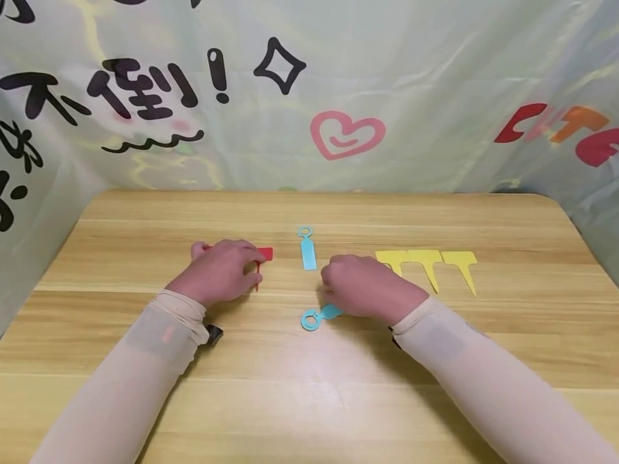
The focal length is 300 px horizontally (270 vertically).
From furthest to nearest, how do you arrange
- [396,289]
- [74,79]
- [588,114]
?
[588,114], [74,79], [396,289]

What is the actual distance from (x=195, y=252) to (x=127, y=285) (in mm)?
140

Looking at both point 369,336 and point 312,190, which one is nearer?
point 369,336

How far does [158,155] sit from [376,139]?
0.404 meters

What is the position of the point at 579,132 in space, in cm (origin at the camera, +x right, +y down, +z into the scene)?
(46.8, -19.2, 53.9)

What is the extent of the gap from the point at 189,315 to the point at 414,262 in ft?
1.272

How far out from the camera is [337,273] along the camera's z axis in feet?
1.338

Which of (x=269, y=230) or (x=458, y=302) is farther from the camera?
(x=269, y=230)

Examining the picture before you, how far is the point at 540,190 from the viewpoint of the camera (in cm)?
68.5

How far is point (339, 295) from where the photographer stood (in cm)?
40.6

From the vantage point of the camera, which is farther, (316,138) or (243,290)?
(316,138)

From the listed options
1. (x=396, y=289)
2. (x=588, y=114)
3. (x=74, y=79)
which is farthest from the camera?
(x=588, y=114)

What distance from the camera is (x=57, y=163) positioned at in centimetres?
52.0

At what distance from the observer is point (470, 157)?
1.885 feet

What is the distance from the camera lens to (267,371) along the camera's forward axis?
0.431 meters

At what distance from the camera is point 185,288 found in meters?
0.392

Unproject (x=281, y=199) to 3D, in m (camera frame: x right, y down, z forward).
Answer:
(-0.061, -0.079, 0.650)

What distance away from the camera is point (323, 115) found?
47.2 centimetres

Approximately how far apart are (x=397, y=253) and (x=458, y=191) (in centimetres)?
23.7

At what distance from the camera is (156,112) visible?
1.524 feet

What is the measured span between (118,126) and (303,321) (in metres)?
0.471

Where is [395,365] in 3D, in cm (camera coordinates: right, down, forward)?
(12.5, 21.5, 44.3)

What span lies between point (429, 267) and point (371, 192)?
219mm
